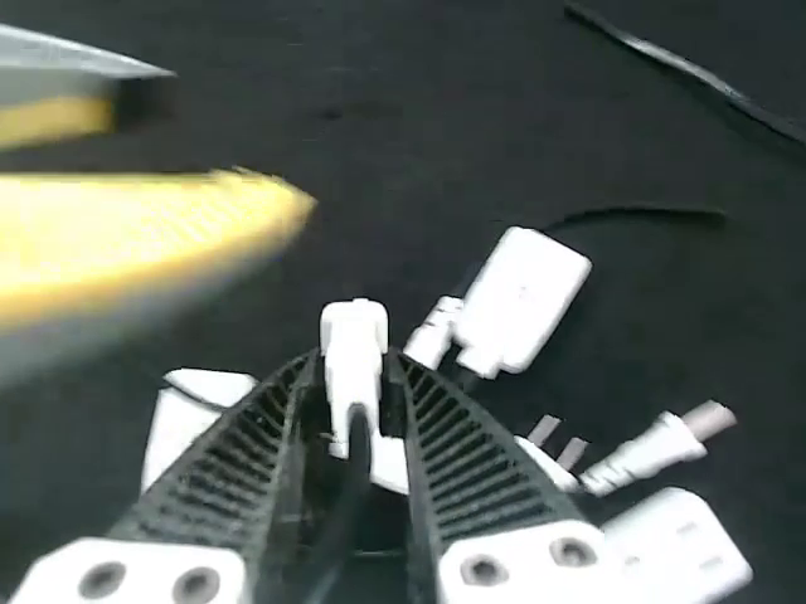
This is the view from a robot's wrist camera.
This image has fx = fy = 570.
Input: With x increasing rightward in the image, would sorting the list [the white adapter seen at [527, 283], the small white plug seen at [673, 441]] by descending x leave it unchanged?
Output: No
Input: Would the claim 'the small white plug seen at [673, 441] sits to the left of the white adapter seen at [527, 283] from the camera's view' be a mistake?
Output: Yes
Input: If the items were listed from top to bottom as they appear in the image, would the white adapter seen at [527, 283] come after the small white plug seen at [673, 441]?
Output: No
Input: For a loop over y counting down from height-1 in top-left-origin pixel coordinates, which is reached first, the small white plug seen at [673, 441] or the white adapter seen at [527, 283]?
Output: The small white plug
